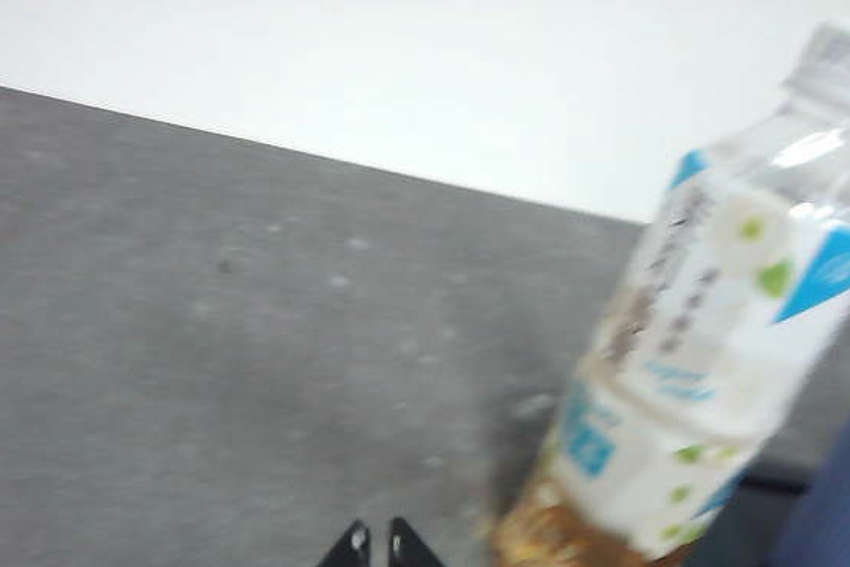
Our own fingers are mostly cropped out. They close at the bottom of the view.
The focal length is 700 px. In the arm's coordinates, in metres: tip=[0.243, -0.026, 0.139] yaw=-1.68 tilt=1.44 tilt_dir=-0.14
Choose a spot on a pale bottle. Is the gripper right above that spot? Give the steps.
Pale bottle: pixel (694, 357)
Going straight down, the gripper lands: below the image
Offset right in the image ≈ 0.089 m
Offset up in the image ≈ 0.086 m
Image right, in the arm's axes = (cos(yaw), sin(yaw)) = (cos(-1.68), sin(-1.68)) = (-0.109, -0.994)
Image up, in the arm's axes = (-sin(yaw), cos(yaw)) = (0.994, -0.109)
Move = offset right · image right + offset up · image up = 0.089 · (-0.109, -0.994) + 0.086 · (0.994, -0.109) = (0.076, -0.098) m
Goal = tip + move = (0.243, -0.026) + (0.076, -0.098) = (0.319, -0.124) m
Distance to move = √(0.076² + (-0.098)²) = 0.124 m
Lined up (within 0.02 m)? 0.124 ≥ 0.02, so no
